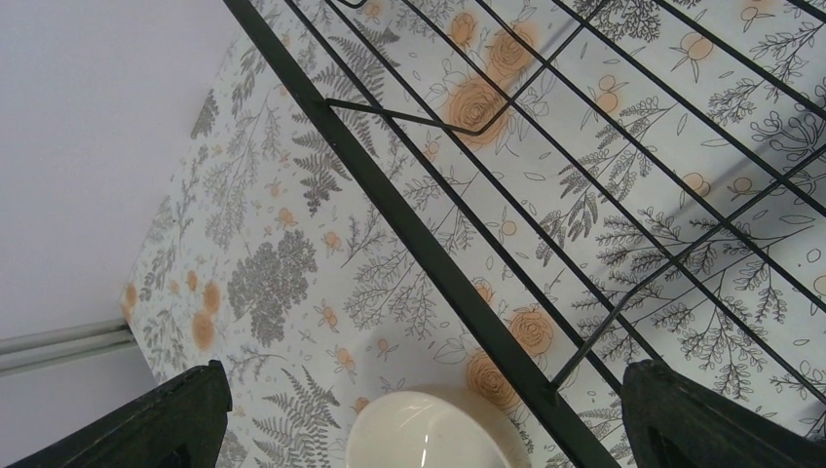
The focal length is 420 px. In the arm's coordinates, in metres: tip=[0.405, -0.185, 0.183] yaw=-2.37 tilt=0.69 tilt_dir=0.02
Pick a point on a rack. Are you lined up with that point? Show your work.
Rack: at (538, 389)
Spot straight below the gripper: (581, 294)
Gap right in the image ≈ 0.020 m (measured in the arm's xy plane; from this camera angle, the point appears left of the landing spot)
Gap up in the image ≈ -0.004 m
Image right, in the arm's axes = (cos(yaw), sin(yaw)) = (cos(-2.37), sin(-2.37)) = (-0.717, -0.697)
Image up, in the arm's axes = (-sin(yaw), cos(yaw)) = (0.697, -0.717)
Move = gap right × image right + gap up × image up = 0.020 × (-0.717, -0.697) + (-0.004) × (0.697, -0.717) = (-0.017, -0.011) m
Target = tip + move = (0.405, -0.185) + (-0.017, -0.011) = (0.388, -0.196) m
Length of the move = √((-0.017)² + (-0.011)²) = 0.02025 m
Lined up (within 0.02 m)? 0.02025 ≥ 0.02, so no
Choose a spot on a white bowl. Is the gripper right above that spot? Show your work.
White bowl: at (437, 428)
Spot straight below the gripper: (581, 294)
Gap right in the image ≈ -0.090 m
Gap up in the image ≈ -0.092 m
Image right, in the arm's axes = (cos(yaw), sin(yaw)) = (cos(-2.37), sin(-2.37)) = (-0.717, -0.697)
Image up, in the arm's axes = (-sin(yaw), cos(yaw)) = (0.697, -0.717)
Move = gap right × image right + gap up × image up = -0.090 × (-0.717, -0.697) + (-0.092) × (0.697, -0.717) = (0.000, 0.129) m
Target = tip + move = (0.405, -0.185) + (0.000, 0.129) = (0.405, -0.056) m
Length of the move = √(0.000² + 0.129²) = 0.129 m
Lined up (within 0.02 m)? 0.129 ≥ 0.02, so no
